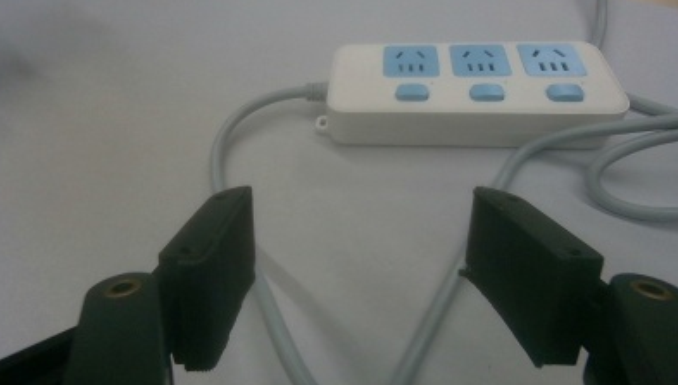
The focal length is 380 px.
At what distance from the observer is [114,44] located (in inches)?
13.20

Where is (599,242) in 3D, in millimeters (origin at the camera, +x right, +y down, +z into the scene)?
(128, 25, 188)

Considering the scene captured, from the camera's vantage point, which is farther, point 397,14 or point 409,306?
point 397,14

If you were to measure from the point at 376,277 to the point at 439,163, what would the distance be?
8.2 cm

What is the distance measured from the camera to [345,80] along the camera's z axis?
0.231 meters

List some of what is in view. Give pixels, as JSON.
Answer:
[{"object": "grey cord", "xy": [275, 325]}]

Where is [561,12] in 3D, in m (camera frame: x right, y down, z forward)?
(0.187, -0.151, 0.315)

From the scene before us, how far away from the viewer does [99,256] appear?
0.660 ft

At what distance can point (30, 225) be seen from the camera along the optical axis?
21.7cm

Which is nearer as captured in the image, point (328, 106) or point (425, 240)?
point (425, 240)

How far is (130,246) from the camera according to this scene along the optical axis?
204mm

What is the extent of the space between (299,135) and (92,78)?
197mm

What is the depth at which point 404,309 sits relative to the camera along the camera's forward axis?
0.174 metres

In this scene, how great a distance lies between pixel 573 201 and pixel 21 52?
1.512 ft

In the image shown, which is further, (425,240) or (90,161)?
(90,161)

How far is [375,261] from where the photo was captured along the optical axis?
18.9 centimetres

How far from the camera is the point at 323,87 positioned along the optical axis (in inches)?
9.55

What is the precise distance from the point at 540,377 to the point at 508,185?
0.097 metres
